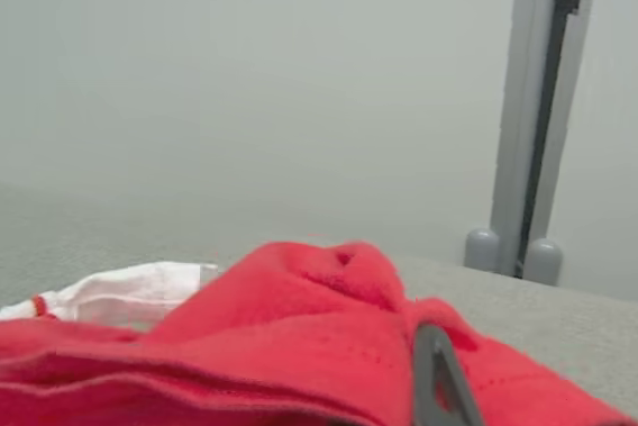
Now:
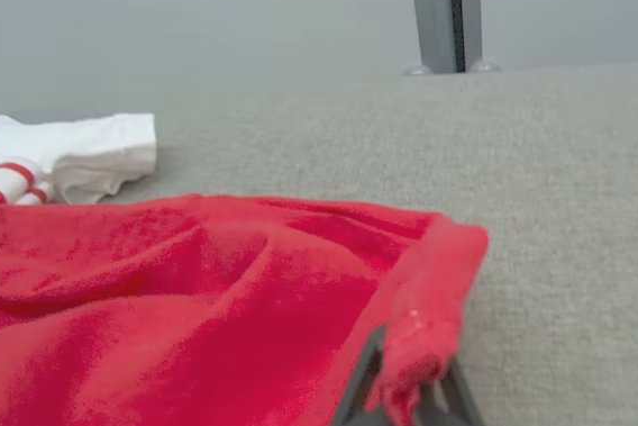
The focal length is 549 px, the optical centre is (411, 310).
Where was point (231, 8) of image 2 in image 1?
[336, 143]
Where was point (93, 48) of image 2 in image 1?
[206, 144]
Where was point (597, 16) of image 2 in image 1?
out of view
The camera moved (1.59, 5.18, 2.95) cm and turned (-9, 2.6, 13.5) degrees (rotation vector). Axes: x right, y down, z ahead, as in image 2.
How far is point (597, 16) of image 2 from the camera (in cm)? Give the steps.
Match in image 1: out of view, so can't triangulate
Depth ~ 50.3 cm
